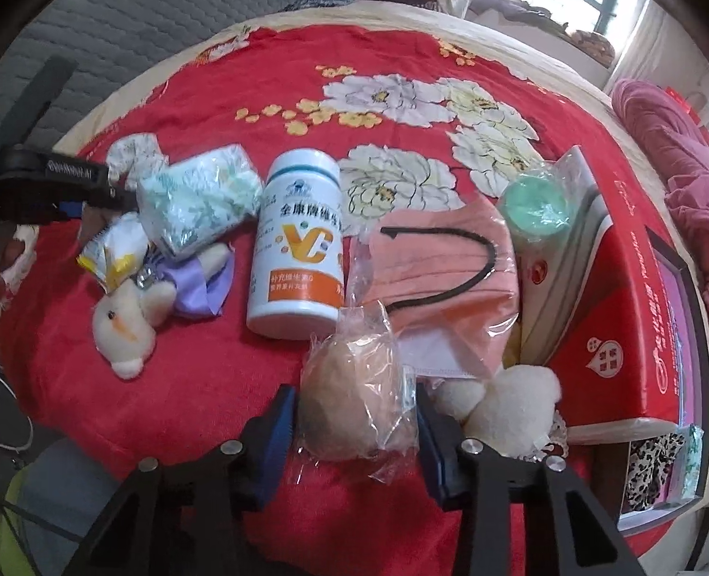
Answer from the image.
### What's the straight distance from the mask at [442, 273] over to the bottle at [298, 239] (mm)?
69 mm.

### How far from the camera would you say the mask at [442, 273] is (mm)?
131 mm.

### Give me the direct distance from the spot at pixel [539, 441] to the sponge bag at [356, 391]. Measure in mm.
80 mm.

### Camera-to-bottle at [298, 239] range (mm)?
134 mm.

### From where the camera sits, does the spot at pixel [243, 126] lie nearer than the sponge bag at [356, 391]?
No.

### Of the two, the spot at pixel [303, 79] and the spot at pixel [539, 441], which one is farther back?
The spot at pixel [303, 79].

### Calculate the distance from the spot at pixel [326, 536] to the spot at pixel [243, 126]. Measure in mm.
321 mm.

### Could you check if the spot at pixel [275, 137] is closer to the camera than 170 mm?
No.

